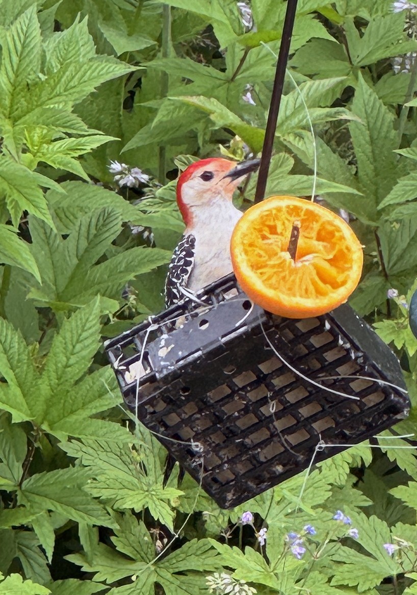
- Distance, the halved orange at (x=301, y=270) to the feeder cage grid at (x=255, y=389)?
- Roughly 10.2 centimeters in a straight line.
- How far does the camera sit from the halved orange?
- It's 59.1 centimeters away.
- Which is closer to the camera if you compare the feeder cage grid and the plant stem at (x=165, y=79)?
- It looks like the feeder cage grid is nearer.
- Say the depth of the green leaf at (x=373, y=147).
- Estimated at 95.4 centimeters.
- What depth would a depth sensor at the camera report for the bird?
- Approximately 69.1 centimeters.
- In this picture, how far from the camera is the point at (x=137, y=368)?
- It's about 64.5 centimeters away.
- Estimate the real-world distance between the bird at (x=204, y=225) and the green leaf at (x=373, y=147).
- Estimated: 30.8 centimeters.
